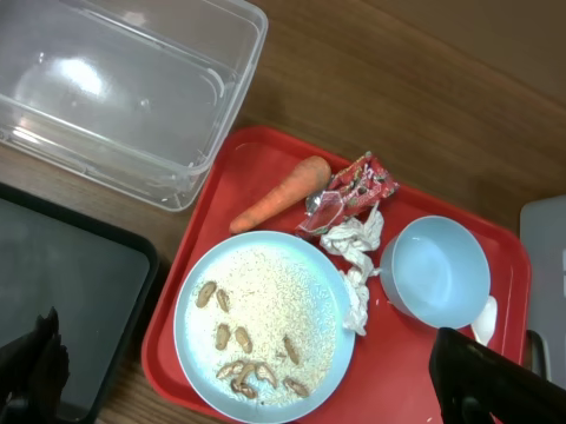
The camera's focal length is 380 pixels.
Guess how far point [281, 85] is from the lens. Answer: around 47.7 centimetres
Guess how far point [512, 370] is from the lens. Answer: around 7.3 centimetres
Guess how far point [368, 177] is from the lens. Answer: around 45.4 centimetres
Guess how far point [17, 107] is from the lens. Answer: around 29.4 centimetres
